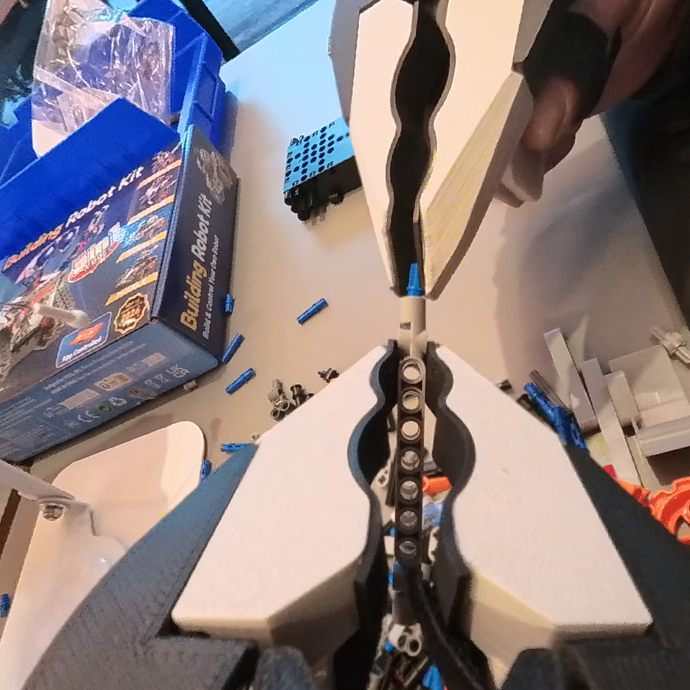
The spot at pixel x=388, y=134 and the spot at pixel x=183, y=589: which of them is farther from the lens? spot at pixel x=388, y=134
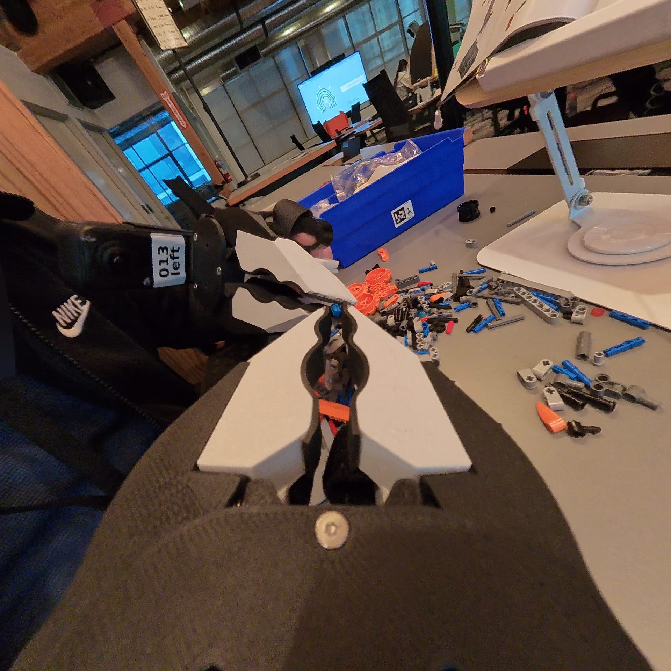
The spot at pixel x=578, y=104 and the spot at pixel x=450, y=368: which of them is farther from the lens? spot at pixel x=578, y=104
